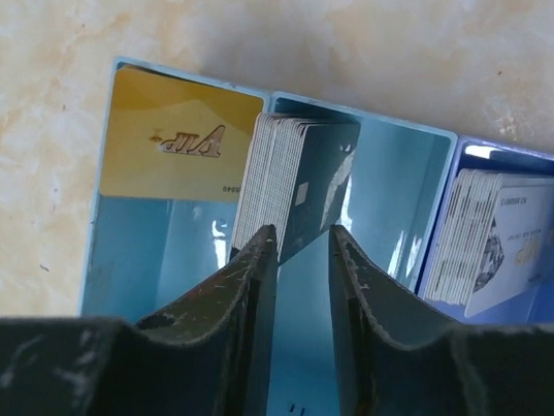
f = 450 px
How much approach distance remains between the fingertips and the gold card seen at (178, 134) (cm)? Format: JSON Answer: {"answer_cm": 6.1}
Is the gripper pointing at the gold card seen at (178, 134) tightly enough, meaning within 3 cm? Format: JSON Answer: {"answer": false}
